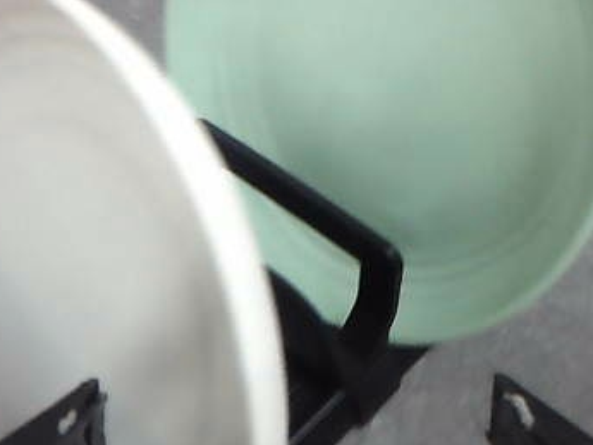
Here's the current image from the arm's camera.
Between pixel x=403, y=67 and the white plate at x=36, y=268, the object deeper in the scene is pixel x=403, y=67.
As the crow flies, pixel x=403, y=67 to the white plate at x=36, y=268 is 15.1 cm.
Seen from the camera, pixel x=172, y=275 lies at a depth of 21.2 cm.
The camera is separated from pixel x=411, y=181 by 30.3 cm.
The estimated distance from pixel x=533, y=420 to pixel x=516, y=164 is 17.5 cm.
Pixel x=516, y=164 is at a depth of 27.4 cm.
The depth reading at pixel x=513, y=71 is 26.9 cm.
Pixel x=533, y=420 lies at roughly 11.1 cm from the camera.
